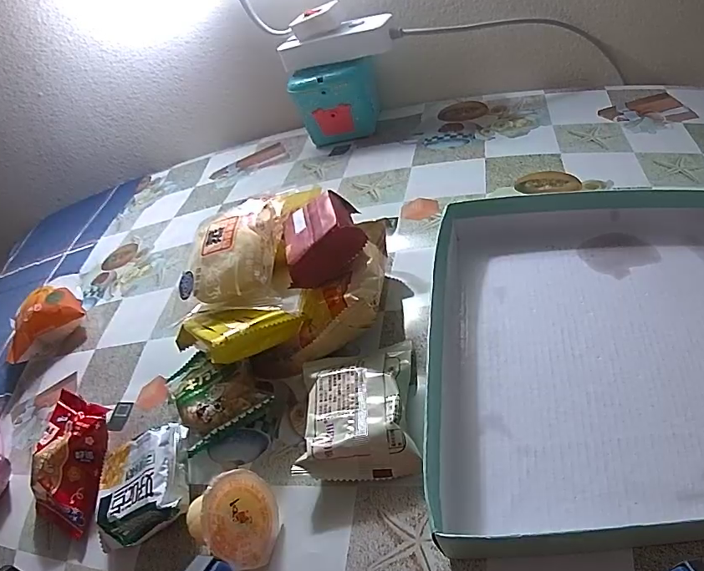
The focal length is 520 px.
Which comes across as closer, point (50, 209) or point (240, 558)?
point (240, 558)

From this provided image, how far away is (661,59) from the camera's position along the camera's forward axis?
46.7 centimetres

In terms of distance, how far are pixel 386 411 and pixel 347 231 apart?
0.111m

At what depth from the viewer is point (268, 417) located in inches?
11.76

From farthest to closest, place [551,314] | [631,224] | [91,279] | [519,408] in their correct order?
[91,279]
[631,224]
[551,314]
[519,408]

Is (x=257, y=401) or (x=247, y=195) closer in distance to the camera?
(x=257, y=401)

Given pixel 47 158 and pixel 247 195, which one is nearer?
pixel 247 195

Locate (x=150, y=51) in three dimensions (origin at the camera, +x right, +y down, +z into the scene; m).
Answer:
(-0.264, -0.310, 0.576)

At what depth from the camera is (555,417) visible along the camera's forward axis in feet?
0.774

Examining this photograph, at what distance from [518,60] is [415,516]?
0.493m

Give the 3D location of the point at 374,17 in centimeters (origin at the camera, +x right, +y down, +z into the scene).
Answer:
(1.1, -27.9, 48.0)

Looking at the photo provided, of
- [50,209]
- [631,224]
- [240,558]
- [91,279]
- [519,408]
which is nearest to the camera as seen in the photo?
[240,558]

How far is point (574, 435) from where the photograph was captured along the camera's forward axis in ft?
0.740

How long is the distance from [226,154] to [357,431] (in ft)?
1.587

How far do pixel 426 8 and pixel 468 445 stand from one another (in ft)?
1.525

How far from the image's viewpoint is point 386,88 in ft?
1.877

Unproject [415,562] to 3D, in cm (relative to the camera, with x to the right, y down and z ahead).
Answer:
(2.6, 12.4, 20.7)

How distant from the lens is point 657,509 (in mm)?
184

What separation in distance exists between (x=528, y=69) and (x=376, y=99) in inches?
6.66

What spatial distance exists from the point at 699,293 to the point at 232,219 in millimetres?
307

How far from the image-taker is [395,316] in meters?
0.328

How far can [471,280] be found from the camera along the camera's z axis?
32.6 centimetres

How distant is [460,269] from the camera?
335 mm
